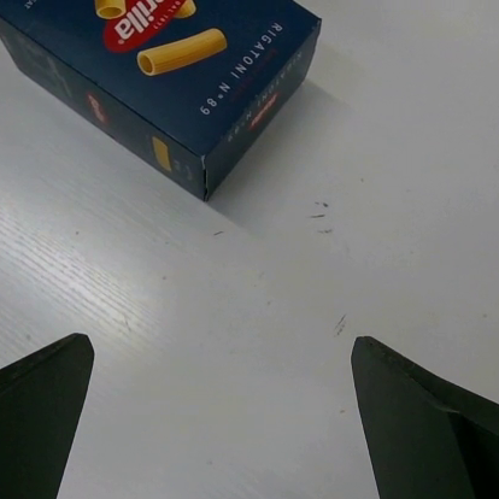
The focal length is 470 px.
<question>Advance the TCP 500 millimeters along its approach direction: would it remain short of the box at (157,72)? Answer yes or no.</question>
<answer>No</answer>
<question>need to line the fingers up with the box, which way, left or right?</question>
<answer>Left</answer>
